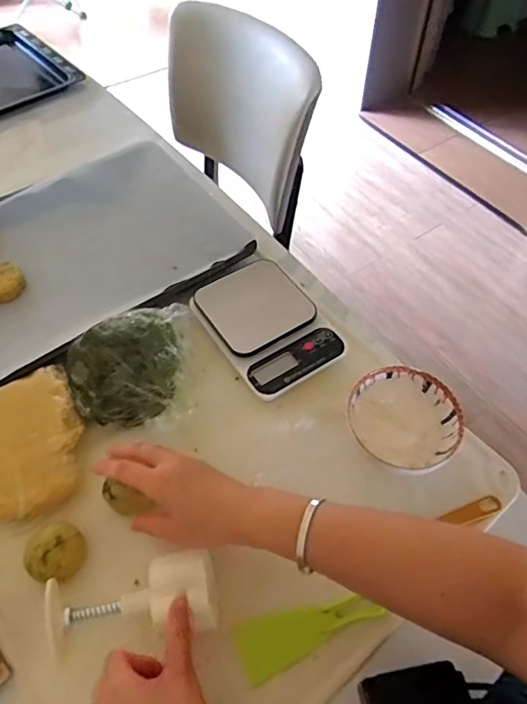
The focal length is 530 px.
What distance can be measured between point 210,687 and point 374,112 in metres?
2.43

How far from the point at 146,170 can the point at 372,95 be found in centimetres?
188.7

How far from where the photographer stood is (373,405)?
563 mm

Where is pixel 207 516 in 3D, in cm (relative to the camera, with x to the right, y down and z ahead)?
(-4.9, 14.0, 46.7)

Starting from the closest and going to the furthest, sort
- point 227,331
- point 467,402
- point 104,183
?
point 227,331
point 104,183
point 467,402

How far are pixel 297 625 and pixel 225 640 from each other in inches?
2.57

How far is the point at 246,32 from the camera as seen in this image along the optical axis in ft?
3.23

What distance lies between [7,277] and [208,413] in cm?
32.5

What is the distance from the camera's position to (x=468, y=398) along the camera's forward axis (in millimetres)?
1473

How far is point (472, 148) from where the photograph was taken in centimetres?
223.4

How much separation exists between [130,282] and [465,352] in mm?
1133

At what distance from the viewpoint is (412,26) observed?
2.09m

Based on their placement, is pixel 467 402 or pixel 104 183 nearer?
pixel 104 183

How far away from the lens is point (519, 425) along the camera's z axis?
4.667 ft

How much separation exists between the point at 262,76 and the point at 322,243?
2.714 ft

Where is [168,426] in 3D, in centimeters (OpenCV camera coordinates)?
(-10.2, 8.0, 57.8)

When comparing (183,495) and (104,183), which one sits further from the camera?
(104,183)

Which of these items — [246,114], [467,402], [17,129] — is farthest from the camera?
[467,402]

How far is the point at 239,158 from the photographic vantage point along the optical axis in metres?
1.16

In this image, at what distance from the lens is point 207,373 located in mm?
642

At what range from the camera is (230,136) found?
3.772 ft

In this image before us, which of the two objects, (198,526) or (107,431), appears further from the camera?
(107,431)

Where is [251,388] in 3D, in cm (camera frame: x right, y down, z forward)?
(-1.4, 4.1, 61.2)
